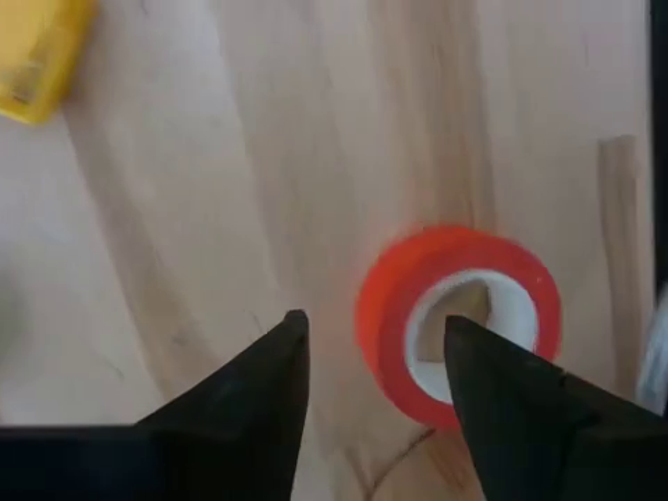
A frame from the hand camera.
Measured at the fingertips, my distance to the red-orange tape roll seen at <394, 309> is 0.013 m.
